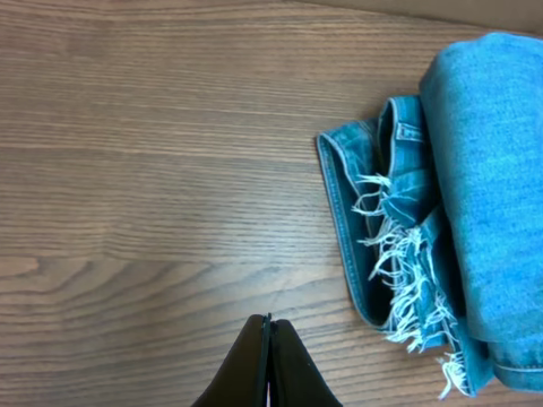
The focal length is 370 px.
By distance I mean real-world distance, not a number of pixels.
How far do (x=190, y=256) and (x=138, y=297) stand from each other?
5.1cm

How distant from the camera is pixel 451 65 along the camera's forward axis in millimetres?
247

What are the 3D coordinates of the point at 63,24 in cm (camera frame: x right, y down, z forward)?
(-18.1, -15.6, 31.8)

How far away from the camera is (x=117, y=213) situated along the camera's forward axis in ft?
0.97

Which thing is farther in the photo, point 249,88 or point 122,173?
point 249,88

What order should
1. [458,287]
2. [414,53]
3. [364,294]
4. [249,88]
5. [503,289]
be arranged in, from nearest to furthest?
[503,289] → [458,287] → [364,294] → [249,88] → [414,53]

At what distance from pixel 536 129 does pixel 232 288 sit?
0.806ft

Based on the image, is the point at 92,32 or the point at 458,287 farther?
the point at 92,32

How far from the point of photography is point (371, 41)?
363 mm

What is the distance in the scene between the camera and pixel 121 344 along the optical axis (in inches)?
10.94

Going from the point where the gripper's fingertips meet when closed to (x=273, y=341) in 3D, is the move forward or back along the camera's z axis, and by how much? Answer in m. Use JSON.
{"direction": "back", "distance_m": 0.018}

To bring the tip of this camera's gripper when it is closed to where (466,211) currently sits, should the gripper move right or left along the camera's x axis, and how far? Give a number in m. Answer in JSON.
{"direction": "right", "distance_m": 0.126}

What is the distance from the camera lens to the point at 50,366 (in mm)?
268

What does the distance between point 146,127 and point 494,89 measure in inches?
10.40

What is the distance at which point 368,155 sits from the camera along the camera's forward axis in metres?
0.31

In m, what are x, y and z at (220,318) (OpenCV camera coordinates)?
(-0.041, 0.092, 0.293)

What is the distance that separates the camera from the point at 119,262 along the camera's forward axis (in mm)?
289

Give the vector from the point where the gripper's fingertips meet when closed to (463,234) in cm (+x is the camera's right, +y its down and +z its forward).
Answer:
(12.4, -1.4, 14.0)

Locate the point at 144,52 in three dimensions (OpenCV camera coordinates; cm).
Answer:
(-11.3, -13.4, 32.4)

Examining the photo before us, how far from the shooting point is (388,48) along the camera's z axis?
36.5cm

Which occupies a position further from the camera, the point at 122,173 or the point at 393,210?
the point at 122,173

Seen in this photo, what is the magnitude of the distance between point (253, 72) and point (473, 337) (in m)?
0.28

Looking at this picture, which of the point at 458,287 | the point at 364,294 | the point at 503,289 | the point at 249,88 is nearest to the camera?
the point at 503,289

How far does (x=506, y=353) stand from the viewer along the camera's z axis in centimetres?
22.4

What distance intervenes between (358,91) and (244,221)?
166 mm

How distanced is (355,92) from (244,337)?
315 mm

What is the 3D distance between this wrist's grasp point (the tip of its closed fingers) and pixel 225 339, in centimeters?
21.2
